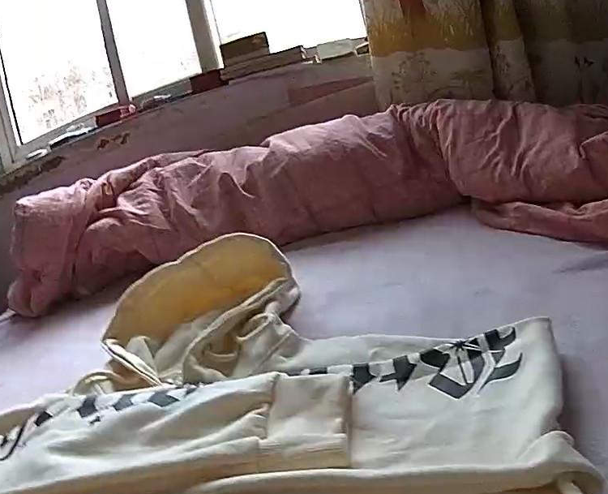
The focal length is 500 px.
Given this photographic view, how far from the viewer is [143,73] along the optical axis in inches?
54.40

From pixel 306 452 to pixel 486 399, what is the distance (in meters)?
0.136

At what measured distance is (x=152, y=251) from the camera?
0.918 m

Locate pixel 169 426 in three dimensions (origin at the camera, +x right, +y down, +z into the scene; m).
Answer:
(-0.107, 0.135, 0.362)

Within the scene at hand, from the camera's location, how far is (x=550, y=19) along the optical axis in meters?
0.929

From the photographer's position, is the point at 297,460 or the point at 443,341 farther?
the point at 443,341

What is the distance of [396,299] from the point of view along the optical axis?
1.846 feet

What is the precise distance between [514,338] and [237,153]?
73.5 cm

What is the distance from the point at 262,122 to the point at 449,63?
1.513 ft

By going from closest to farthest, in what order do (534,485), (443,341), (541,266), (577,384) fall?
(534,485), (577,384), (443,341), (541,266)

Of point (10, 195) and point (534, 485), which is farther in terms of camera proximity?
point (10, 195)

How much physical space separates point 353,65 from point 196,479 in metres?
1.072

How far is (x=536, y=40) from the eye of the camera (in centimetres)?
95.8

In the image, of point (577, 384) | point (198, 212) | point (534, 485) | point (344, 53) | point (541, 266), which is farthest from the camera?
point (344, 53)

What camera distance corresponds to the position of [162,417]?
0.378 meters

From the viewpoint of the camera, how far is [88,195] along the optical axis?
0.959 meters

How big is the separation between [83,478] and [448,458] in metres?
0.242

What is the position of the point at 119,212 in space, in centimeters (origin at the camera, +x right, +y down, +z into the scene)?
(-34.9, -8.0, 91.5)

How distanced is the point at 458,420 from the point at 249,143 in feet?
3.303

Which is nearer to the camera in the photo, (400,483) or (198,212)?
(400,483)

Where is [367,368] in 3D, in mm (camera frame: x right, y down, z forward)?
(53, 101, 408)

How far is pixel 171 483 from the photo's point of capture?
0.926 ft

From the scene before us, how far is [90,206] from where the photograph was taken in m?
0.947
